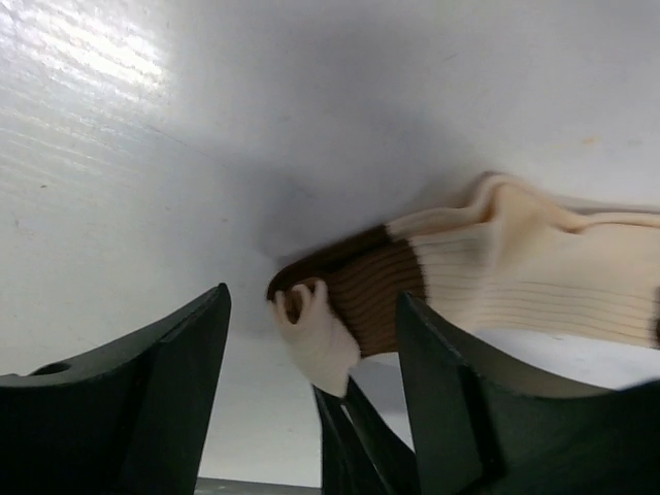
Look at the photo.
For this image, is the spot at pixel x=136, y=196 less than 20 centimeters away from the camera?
yes
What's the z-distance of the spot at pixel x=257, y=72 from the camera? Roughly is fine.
Roughly 13 centimeters from the viewpoint.
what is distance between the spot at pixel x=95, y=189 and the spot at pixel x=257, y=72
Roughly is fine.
Around 7 centimeters.
